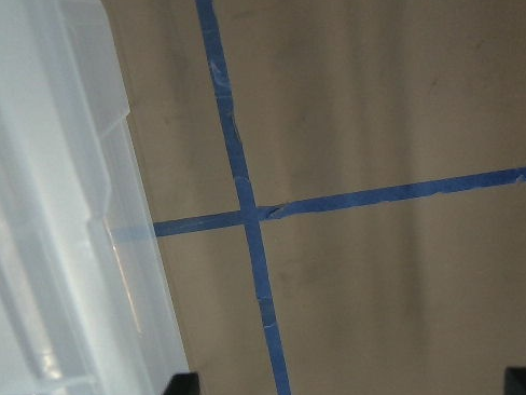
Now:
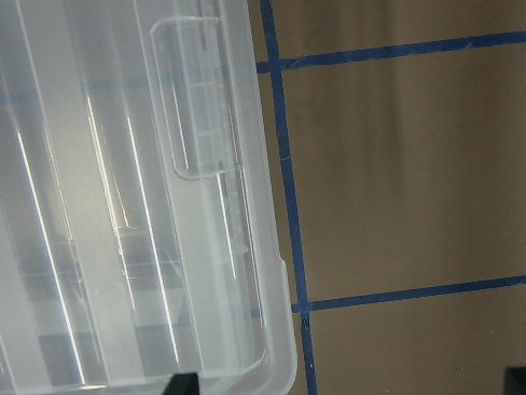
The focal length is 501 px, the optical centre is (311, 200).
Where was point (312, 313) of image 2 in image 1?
out of view
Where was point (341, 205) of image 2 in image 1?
[345, 375]
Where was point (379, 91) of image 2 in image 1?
[395, 240]
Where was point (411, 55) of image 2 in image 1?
[438, 194]
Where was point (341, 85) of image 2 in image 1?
[342, 236]
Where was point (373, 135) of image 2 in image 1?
[387, 293]
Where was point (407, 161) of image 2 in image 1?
[433, 321]
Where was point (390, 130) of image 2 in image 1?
[410, 286]
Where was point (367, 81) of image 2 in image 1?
[377, 229]
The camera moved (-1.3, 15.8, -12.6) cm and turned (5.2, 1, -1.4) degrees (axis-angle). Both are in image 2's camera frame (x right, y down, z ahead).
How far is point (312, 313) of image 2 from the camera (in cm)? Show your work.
Same point in image 1: out of view, so can't triangulate
Estimated depth ≈ 51.3 cm
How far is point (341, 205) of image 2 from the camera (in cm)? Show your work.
Same point in image 1: (345, 375)
Lens distortion: small
With the camera's turn undone = (345, 375) rotated by (-5.2, -1, 1.4) degrees = (332, 428)
Shift in y = 428 − 205 = 223 px
Pixels from centre = 428 − 200 = 228 px
Depth = (focal length × move down − pixels from centre × move ahead) ÷ shift = (501 × 15.8 − 228 × (-12.6)) ÷ 223 = (7915.8 − (-2872.8)) ÷ 223 = 10788.6 ÷ 223 = 48.4 cm
